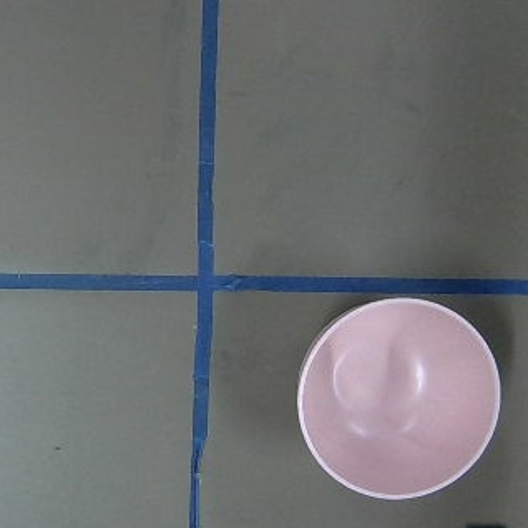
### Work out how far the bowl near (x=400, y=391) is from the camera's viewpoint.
~499mm.

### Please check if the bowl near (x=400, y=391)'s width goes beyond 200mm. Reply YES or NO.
NO.

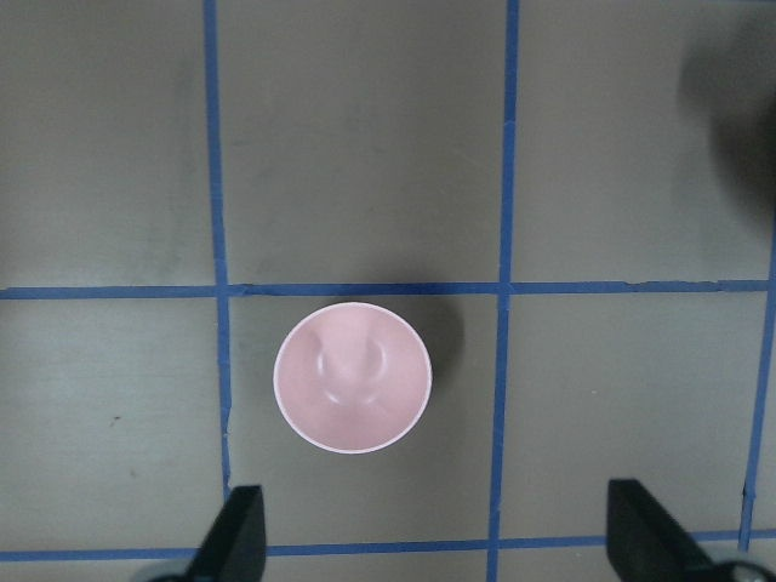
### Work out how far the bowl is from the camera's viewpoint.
~478mm.

